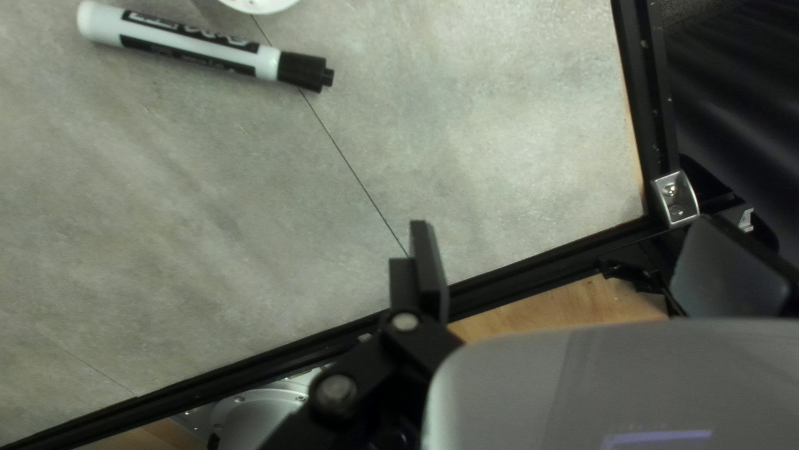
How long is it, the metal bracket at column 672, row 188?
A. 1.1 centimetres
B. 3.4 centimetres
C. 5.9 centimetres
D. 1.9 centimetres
B. 3.4 centimetres
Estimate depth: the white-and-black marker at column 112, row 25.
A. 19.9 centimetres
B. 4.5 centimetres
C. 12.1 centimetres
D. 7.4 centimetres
A. 19.9 centimetres
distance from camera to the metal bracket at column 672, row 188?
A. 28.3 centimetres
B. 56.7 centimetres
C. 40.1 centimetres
A. 28.3 centimetres
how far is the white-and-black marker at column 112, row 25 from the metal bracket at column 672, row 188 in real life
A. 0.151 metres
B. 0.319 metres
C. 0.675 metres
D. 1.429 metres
B. 0.319 metres
